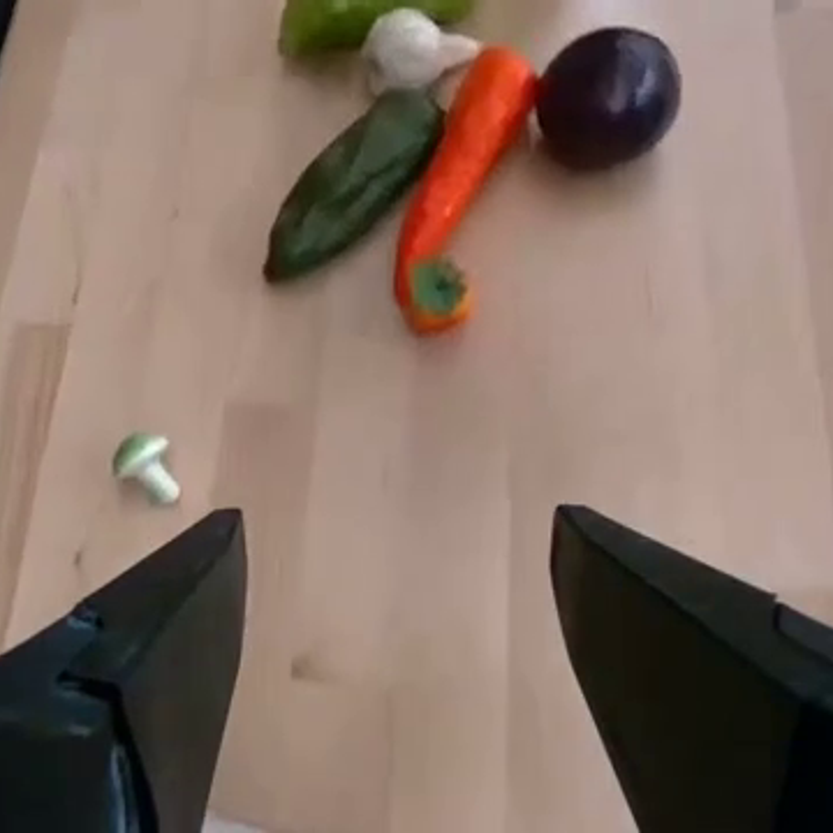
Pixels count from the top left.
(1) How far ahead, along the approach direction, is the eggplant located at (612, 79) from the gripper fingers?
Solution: For the fingertips to be even with the eggplant located at (612, 79), the arm must advance 300 mm.
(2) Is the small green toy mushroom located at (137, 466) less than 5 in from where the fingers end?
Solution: no
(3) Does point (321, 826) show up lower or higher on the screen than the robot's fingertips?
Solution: In the photo, point (321, 826) appears lower than the robot's fingertips.
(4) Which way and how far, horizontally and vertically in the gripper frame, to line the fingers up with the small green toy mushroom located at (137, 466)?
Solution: The alignment correction needed for the small green toy mushroom located at (137, 466) in the gripper's frame is 99 mm left and 93 mm down.
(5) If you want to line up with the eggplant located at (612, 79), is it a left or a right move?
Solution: To bring the tool in line with the eggplant located at (612, 79), nudge it right.
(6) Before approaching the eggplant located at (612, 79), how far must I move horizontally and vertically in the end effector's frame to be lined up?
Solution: To center the eggplant located at (612, 79) on the tool axis, the gripper moves 130 mm right and 82 mm up.
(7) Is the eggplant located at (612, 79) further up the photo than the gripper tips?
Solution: Yes.
